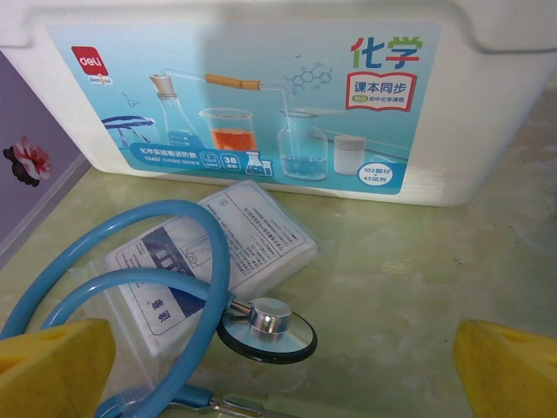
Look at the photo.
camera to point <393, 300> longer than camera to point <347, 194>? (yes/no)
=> No.
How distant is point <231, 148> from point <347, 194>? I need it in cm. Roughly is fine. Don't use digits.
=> Eight centimetres.
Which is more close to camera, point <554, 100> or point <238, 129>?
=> Point <238, 129>.
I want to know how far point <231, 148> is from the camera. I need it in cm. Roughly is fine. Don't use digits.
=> Twenty centimetres.
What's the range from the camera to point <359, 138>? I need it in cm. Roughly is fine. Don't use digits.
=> Eighteen centimetres.
